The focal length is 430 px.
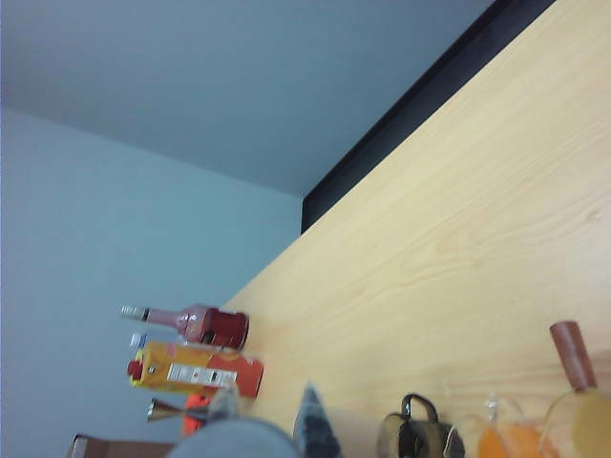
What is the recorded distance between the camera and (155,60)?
1.887 metres

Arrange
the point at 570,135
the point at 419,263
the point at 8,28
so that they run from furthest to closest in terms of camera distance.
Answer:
the point at 8,28 → the point at 419,263 → the point at 570,135

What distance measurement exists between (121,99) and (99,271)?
83.3 cm

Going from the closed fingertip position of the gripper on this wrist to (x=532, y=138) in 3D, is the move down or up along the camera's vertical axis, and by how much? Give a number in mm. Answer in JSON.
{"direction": "up", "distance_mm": 122}

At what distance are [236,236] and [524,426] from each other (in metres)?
2.269

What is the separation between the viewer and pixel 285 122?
2207 mm

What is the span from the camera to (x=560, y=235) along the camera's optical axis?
0.366 m

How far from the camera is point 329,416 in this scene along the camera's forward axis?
0.470 metres

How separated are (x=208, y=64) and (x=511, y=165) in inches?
67.69

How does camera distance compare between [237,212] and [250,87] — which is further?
[237,212]

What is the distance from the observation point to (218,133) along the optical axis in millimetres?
2299

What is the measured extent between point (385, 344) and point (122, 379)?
1.774 metres

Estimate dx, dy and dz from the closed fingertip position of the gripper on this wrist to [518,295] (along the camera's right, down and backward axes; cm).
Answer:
(19.4, 2.3, -29.3)

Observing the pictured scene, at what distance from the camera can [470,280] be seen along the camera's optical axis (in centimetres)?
44.5

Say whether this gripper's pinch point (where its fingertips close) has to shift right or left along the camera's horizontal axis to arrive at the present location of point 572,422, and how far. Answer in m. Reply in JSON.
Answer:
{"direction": "right", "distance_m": 0.188}

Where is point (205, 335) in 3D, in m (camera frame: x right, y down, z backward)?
(-0.242, 0.248, -1.000)

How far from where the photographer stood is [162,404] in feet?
3.379

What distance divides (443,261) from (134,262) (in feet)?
6.529

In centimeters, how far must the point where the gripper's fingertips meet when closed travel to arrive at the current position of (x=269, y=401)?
79.7

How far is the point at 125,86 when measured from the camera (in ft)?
6.652

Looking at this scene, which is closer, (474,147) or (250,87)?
(474,147)

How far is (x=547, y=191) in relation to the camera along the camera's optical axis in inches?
15.30

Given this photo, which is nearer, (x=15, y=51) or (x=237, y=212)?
(x=15, y=51)

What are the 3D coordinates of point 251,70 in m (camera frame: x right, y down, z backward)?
(-0.260, -0.691, -1.908)

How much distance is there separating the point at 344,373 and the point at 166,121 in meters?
1.946

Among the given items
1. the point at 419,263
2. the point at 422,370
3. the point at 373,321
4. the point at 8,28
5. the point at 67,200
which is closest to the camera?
the point at 422,370

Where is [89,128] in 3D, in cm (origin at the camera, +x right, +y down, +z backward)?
(-116.3, -52.1, -228.9)
